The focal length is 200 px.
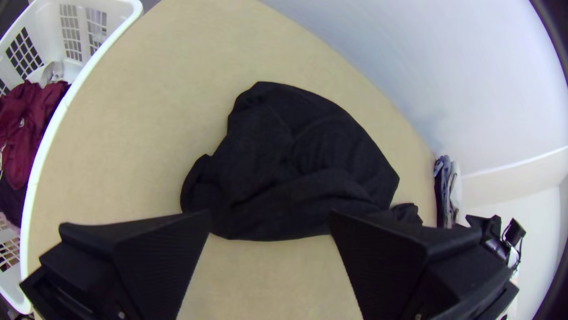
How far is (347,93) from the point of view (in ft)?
1.244

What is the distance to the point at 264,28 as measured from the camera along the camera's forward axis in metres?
0.313

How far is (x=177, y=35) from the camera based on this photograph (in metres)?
0.232

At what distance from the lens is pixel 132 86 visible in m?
0.194

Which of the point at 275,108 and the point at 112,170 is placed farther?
the point at 275,108

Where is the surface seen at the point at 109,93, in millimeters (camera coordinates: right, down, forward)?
(-193, -84, 178)

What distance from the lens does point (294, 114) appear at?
28.5 centimetres

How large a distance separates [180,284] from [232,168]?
13.9 cm

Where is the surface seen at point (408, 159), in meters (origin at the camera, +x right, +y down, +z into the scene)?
(0.385, -0.013, 0.472)

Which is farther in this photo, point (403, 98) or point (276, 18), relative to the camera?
point (403, 98)

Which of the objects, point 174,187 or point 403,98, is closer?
point 174,187

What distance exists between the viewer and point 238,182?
20.5cm

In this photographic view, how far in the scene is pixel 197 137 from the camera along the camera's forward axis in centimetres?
22.5

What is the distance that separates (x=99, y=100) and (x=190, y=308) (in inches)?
10.44

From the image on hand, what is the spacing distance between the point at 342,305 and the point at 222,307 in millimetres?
213

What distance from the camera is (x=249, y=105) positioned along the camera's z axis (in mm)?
231

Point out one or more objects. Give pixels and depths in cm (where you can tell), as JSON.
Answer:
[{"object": "cloth", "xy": [296, 160], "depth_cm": 27.4}, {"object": "white basket", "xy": [47, 140]}]

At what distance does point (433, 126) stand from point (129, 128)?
34.95 inches
